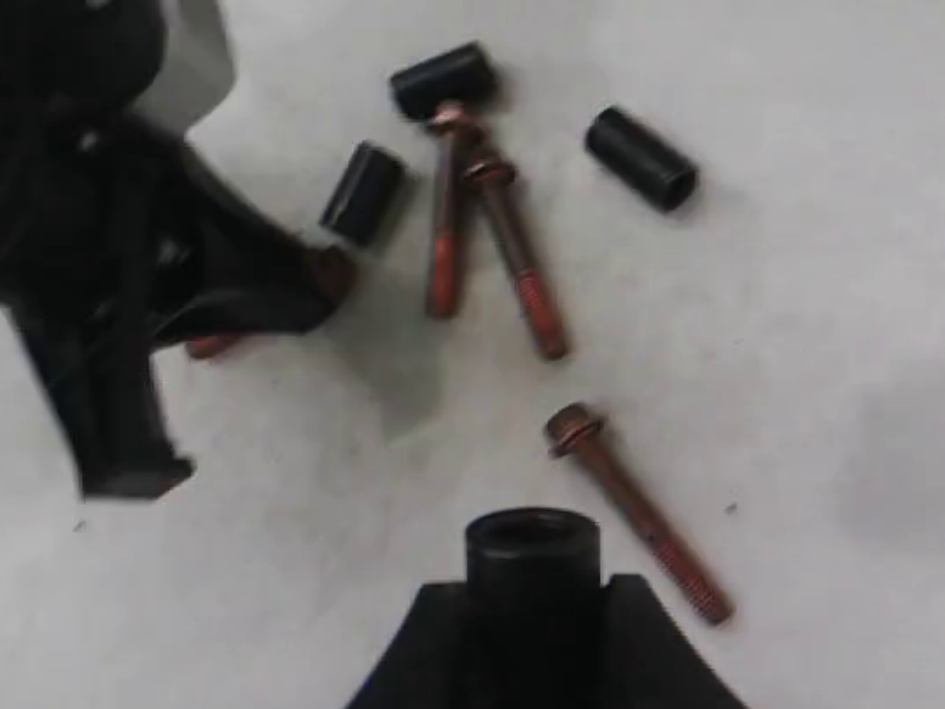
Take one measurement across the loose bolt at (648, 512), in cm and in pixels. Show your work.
True size ≈ 7.1 cm
Edges: (558, 413), (731, 604)
Size in the image = √((731 - 558)² + (604 - 413)²) = 258 px
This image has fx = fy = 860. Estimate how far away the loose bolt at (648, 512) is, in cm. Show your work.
Distance from the camera = focal length · true size / size in the image = 860 · 7.1 / 258 = 23.7 cm
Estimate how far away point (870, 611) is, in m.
0.226
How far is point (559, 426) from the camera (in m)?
0.251
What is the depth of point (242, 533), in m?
0.291
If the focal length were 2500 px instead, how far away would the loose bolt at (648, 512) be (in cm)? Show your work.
Distance from the camera = focal length · true size / size in the image = 2500 · 7.1 / 258 = 68.8 cm
